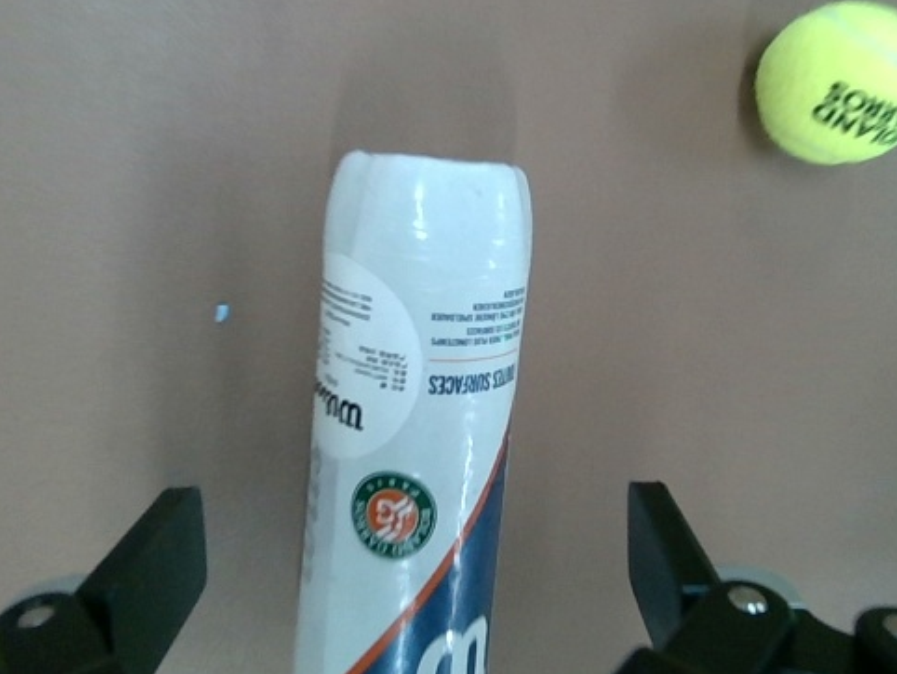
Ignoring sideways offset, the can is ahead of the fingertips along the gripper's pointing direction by 7 cm.
